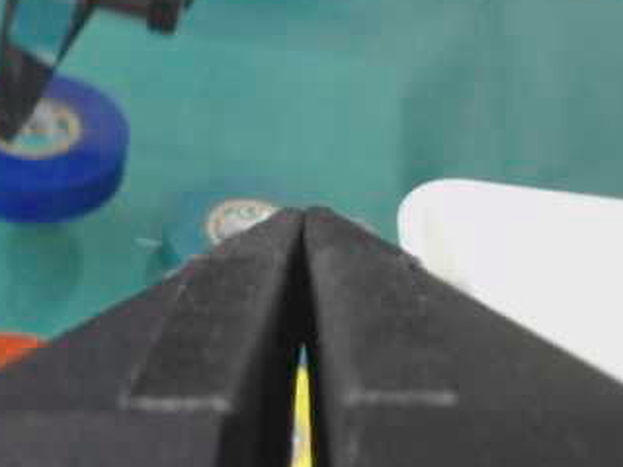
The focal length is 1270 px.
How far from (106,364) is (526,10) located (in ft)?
2.272

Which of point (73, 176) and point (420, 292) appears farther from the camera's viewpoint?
point (73, 176)

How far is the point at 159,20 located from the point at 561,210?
0.218 metres

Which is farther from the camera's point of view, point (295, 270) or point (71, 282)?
point (71, 282)

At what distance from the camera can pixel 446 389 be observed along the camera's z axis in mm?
96

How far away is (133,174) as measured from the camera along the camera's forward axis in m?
0.578

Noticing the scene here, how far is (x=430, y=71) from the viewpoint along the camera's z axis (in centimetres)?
69.2

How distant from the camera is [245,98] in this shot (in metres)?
0.640

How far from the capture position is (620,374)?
1.735ft

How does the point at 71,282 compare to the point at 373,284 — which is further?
the point at 71,282

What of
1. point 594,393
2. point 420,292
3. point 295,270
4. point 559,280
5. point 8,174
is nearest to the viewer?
point 594,393

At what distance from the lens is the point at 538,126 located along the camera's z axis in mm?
671

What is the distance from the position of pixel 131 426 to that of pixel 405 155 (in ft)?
1.780

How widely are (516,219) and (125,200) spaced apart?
0.173 m

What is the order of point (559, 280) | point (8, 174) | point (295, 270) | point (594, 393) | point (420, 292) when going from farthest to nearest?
point (559, 280)
point (8, 174)
point (295, 270)
point (420, 292)
point (594, 393)

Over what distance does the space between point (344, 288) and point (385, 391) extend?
0.024m

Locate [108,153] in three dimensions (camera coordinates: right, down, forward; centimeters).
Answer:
(-7.8, -3.1, 48.7)

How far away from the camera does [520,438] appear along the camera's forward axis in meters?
0.093

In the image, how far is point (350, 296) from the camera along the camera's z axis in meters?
0.114

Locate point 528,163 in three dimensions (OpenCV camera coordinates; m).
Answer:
(0.110, -0.036, 0.644)

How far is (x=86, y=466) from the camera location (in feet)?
0.287

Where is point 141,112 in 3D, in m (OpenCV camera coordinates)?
(-0.083, -0.059, 0.615)

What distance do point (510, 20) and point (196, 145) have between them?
244 mm
